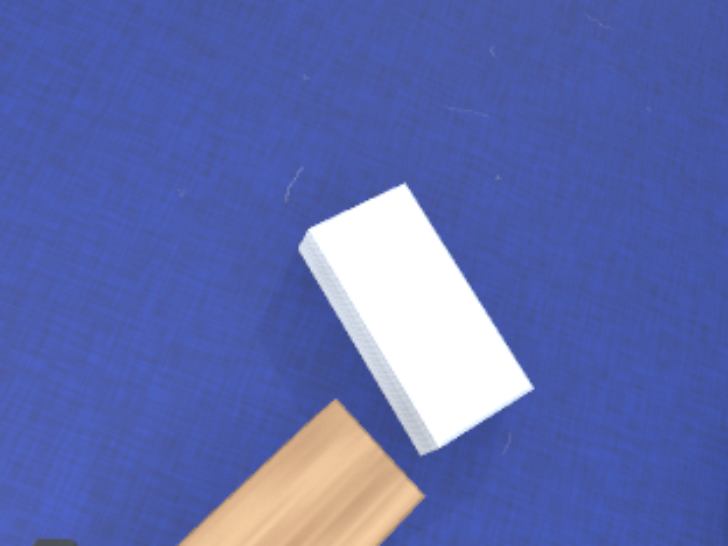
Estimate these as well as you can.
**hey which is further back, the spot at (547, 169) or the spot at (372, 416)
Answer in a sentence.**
The spot at (547, 169) is the farther one.

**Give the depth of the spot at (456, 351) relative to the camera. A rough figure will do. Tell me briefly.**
About 11 inches from the camera.

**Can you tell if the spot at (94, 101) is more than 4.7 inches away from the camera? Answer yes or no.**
Yes

